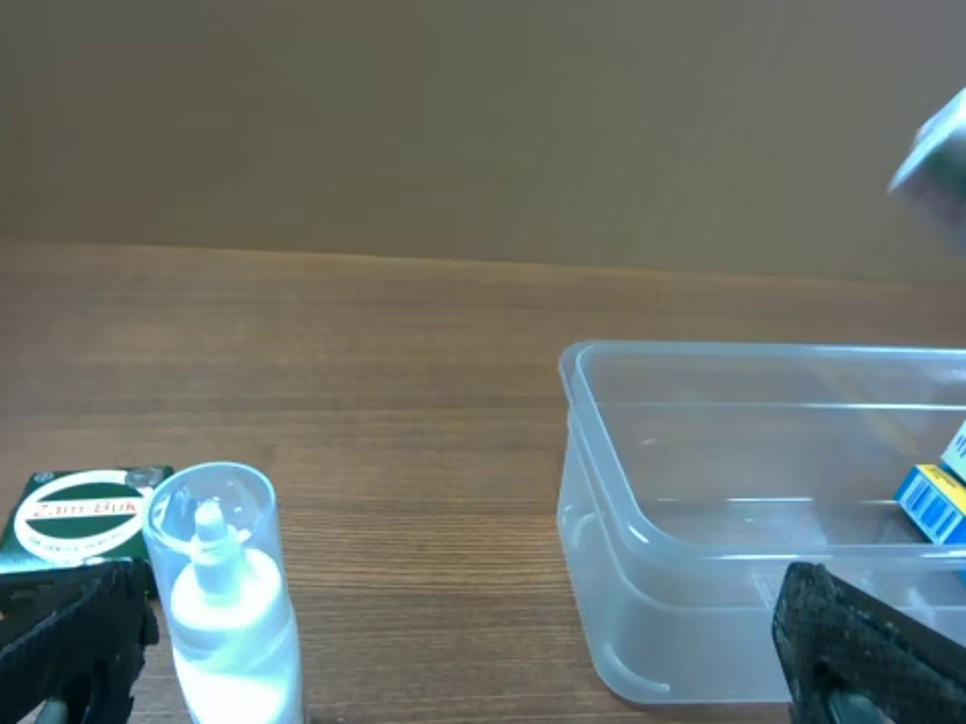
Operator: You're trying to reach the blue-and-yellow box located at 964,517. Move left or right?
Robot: right
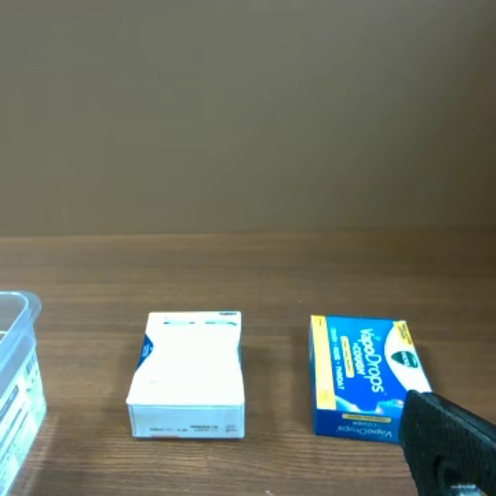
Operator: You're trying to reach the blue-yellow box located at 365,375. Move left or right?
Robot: right
